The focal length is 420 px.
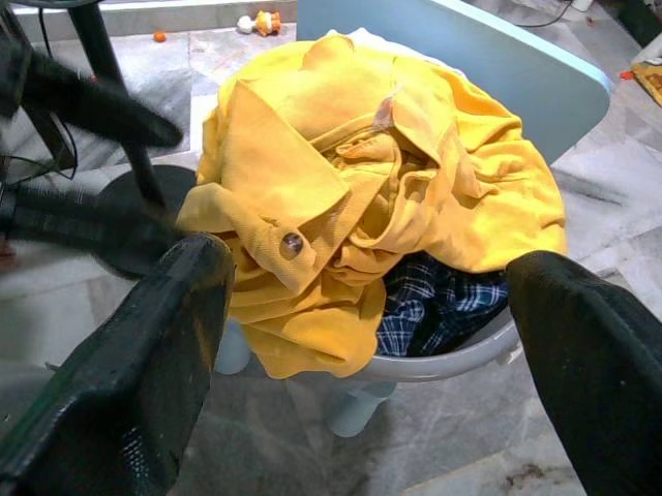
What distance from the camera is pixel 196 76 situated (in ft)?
3.98

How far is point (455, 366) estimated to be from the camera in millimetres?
326

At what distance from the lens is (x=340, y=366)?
0.28 m

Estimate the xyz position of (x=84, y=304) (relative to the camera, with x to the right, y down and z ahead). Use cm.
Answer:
(-51.6, 12.2, 88.3)

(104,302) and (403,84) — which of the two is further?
(104,302)

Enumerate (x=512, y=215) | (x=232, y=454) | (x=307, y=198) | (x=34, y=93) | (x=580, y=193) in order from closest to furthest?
(x=34, y=93)
(x=307, y=198)
(x=512, y=215)
(x=232, y=454)
(x=580, y=193)

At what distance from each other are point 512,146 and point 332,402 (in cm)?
60.8

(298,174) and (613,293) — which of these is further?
(298,174)

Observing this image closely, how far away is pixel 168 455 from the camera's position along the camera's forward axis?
0.223 feet

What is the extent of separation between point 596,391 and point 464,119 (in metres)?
0.39

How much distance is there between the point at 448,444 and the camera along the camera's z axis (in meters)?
0.87

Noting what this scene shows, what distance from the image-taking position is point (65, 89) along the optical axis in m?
0.20

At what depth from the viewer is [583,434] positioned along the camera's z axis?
74mm

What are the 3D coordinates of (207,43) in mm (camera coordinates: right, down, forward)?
(-376, -621, 1284)

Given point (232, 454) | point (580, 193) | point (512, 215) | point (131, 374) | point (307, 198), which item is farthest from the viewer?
point (580, 193)

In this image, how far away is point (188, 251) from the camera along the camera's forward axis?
0.282 feet

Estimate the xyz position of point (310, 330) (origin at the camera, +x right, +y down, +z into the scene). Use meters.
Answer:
(-0.013, 0.055, 0.277)

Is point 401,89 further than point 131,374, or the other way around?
point 401,89

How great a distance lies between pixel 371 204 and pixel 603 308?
0.684 ft

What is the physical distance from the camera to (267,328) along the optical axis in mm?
276

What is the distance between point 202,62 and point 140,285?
4.403ft

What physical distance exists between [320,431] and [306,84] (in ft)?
2.38

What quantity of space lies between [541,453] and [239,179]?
36.56 inches
